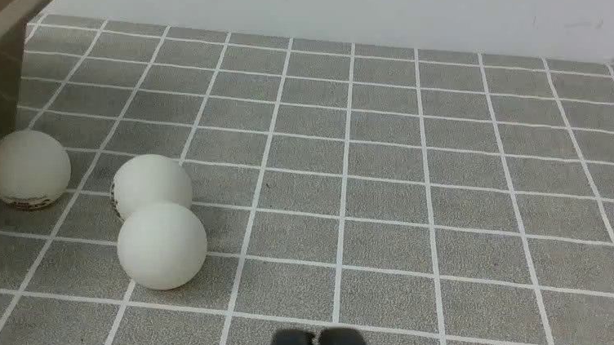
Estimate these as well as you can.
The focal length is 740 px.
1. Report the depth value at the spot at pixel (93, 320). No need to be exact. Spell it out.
three hundred twenty-nine millimetres
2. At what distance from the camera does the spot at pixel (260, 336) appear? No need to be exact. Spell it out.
three hundred twenty-eight millimetres
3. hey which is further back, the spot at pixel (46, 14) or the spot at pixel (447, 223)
the spot at pixel (46, 14)
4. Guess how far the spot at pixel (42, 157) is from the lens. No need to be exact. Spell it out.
three hundred eighty-two millimetres
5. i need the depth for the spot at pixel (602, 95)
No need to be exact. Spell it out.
five hundred fifty millimetres
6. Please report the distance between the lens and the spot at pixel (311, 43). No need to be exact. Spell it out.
five hundred ninety-one millimetres
